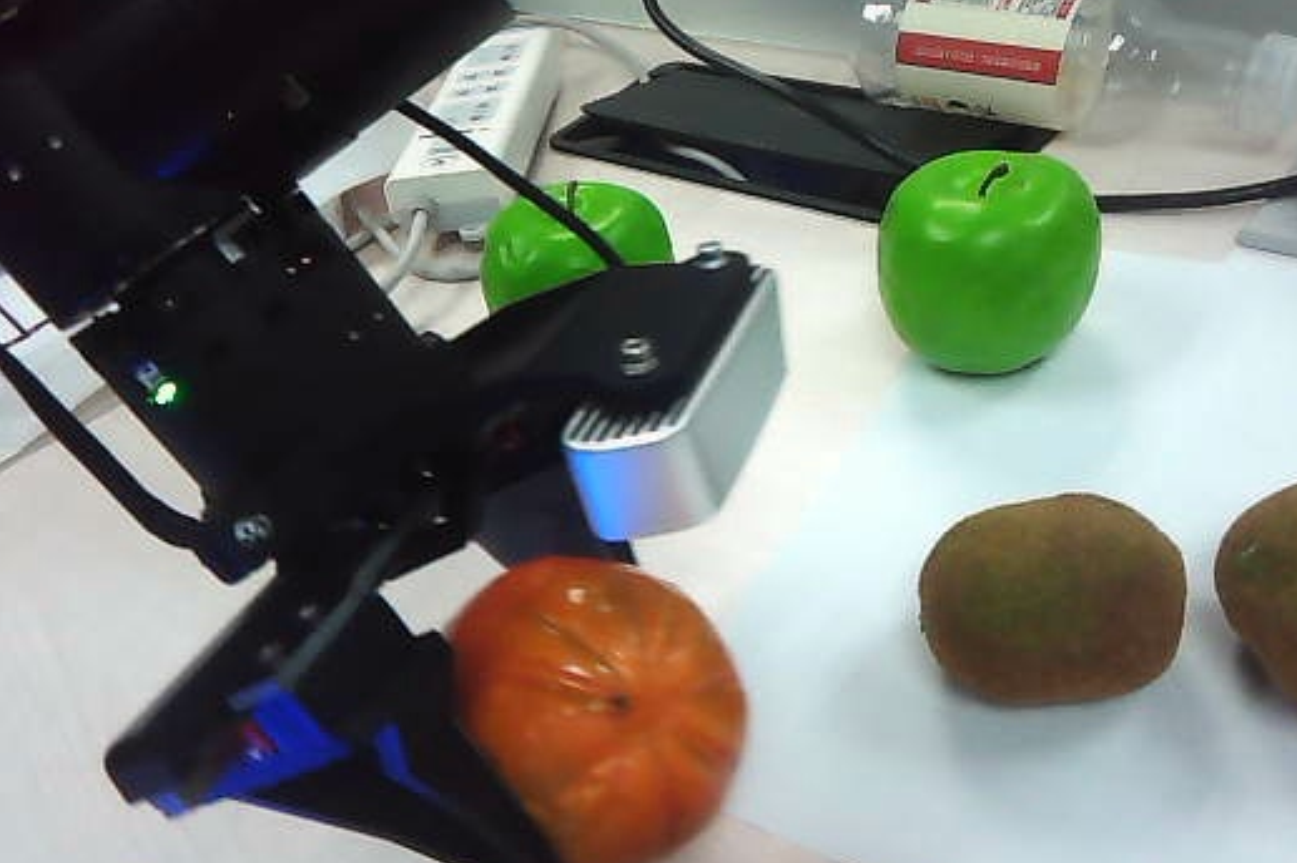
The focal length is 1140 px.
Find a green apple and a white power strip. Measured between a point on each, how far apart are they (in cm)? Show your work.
Green apple: at (989, 234), depth ≈ 39.0 cm
White power strip: at (497, 91), depth ≈ 63.2 cm
Gap across the image ≈ 24.8 cm
Depth gap = 63.2 - 39.0 = 24.2 cm
Distance = √(gap across the image² + depth gap²) = √(24.8² + 24.2²) = 34.7 cm
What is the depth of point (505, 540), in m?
0.297
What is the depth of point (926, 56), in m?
0.552
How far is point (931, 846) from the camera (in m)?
0.301
